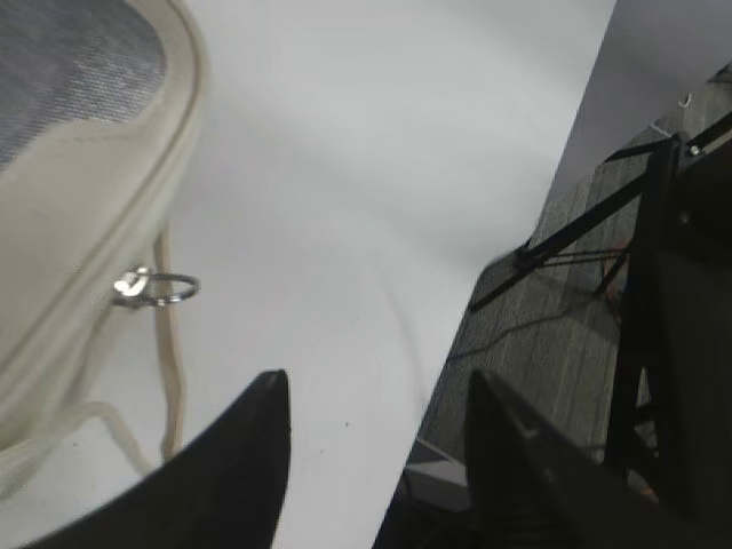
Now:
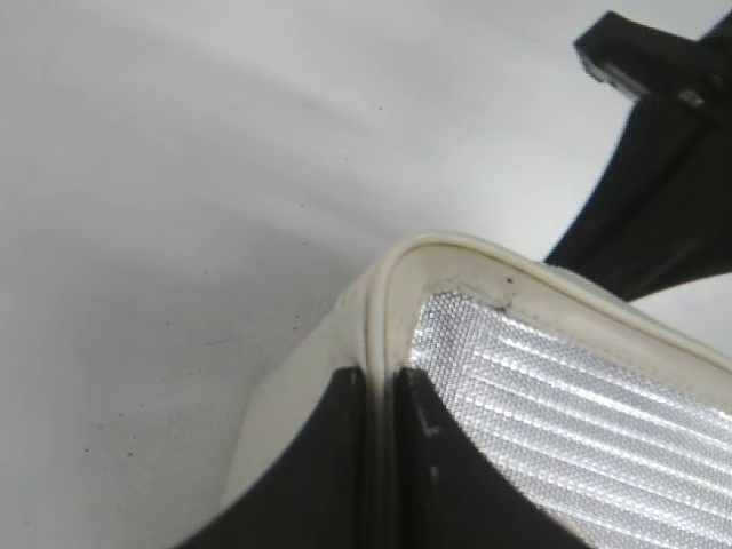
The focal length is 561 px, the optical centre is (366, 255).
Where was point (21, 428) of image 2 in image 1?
out of view
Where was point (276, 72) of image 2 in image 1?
out of view
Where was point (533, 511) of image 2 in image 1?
on the gripper
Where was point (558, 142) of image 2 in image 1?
[307, 36]
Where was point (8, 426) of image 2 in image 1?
out of view
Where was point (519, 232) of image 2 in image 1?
[238, 82]
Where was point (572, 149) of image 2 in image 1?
[319, 44]
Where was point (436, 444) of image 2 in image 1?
on the gripper
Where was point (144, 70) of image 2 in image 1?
out of view
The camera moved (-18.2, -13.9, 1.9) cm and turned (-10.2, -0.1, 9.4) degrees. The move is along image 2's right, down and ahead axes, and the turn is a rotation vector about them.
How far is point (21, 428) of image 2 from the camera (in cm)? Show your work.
Same point in image 1: out of view, so can't triangulate
Depth ~ 21.2 cm
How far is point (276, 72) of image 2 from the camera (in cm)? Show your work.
Same point in image 1: out of view, so can't triangulate
Depth ~ 28.9 cm
